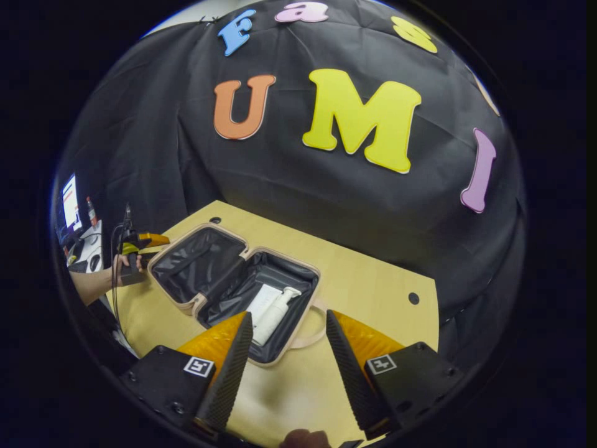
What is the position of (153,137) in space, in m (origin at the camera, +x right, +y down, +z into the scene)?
(-0.547, -0.406, 0.577)

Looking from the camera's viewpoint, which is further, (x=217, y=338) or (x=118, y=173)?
(x=118, y=173)

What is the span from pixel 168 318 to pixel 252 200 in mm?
562

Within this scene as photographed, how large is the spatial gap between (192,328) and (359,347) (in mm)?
429

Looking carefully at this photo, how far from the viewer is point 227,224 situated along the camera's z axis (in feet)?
2.323

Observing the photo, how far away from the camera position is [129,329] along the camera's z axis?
293 millimetres

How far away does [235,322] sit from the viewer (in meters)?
0.115

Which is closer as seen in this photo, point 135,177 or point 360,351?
point 360,351

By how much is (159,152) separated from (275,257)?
2.150 feet

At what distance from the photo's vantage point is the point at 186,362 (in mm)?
59

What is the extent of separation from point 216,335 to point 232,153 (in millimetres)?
710

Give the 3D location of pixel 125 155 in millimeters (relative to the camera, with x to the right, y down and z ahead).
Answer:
(-707, -359, 578)

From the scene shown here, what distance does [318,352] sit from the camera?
0.360 meters

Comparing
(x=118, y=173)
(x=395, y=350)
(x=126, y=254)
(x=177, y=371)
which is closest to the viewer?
(x=177, y=371)

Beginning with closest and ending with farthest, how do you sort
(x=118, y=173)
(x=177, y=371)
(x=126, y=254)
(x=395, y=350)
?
(x=177, y=371) → (x=395, y=350) → (x=126, y=254) → (x=118, y=173)

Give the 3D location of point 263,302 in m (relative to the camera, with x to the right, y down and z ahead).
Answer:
(-0.077, 0.201, 0.428)

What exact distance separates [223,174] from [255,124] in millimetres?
245

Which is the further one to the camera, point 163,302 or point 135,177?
point 135,177

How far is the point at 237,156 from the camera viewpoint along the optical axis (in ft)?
2.239

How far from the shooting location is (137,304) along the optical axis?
0.358m

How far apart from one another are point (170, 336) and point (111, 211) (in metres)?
0.840

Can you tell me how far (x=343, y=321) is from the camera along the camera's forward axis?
117 mm

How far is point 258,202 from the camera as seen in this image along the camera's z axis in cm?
77.6
